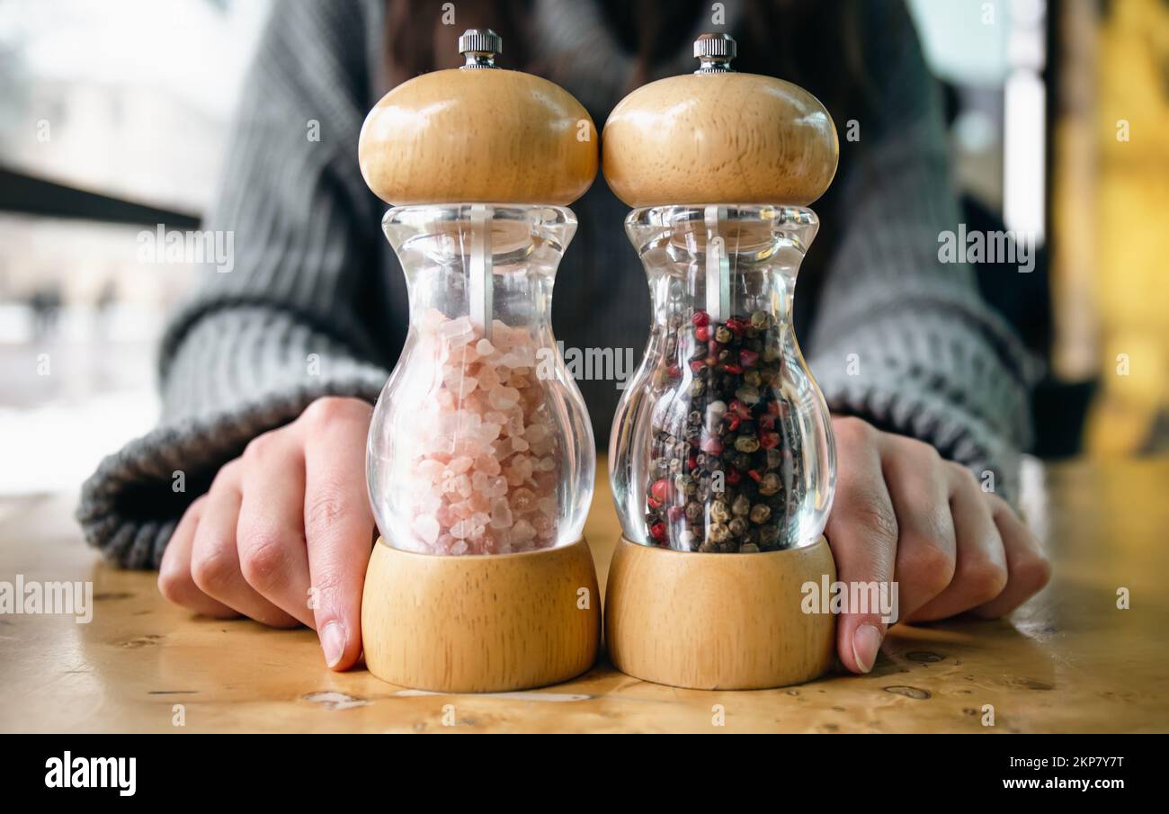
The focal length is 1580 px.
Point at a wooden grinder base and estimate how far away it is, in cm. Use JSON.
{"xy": [480, 618], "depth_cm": 39.4}
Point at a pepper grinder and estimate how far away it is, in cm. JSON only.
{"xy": [480, 385], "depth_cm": 39.6}
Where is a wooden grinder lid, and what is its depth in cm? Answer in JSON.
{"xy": [477, 136], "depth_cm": 38.3}
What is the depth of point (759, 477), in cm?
39.7
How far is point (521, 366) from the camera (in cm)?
40.1
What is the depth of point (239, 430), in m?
0.50
